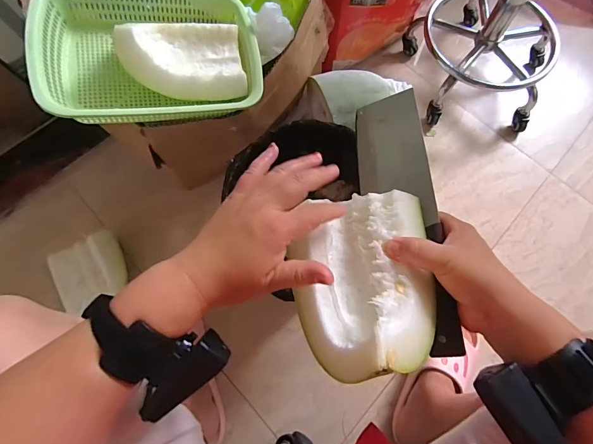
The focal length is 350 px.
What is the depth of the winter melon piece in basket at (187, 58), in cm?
50.9
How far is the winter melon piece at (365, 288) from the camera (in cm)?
31.2
